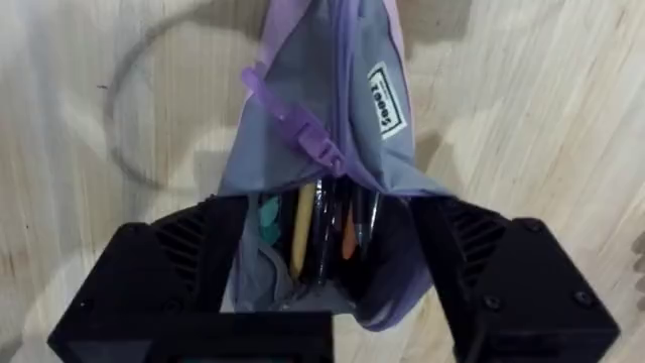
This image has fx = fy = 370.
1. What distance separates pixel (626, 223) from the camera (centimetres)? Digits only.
30.4
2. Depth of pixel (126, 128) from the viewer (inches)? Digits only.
9.7
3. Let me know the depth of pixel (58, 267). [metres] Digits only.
0.292
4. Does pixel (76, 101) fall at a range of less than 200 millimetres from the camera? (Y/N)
N
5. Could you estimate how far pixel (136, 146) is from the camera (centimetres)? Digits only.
25.2
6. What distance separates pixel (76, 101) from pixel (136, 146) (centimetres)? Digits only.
4.5
